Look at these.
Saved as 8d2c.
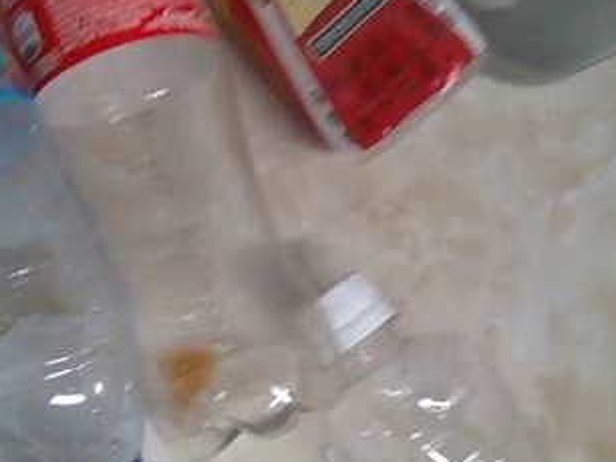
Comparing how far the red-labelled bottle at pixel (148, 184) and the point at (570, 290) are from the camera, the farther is the point at (570, 290).
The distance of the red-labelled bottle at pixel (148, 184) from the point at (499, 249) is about 6.8 inches.
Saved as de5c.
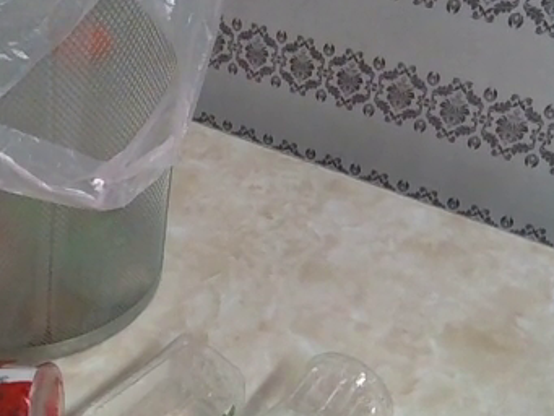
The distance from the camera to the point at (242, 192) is 25.6 inches.
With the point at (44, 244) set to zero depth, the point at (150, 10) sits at -2.9 inches.
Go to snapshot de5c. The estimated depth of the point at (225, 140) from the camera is 29.0 inches.
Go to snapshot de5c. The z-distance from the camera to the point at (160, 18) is 12.3 inches.
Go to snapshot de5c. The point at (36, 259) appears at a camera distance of 15.1 inches.
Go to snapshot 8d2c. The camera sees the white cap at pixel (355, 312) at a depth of 10.4 inches.
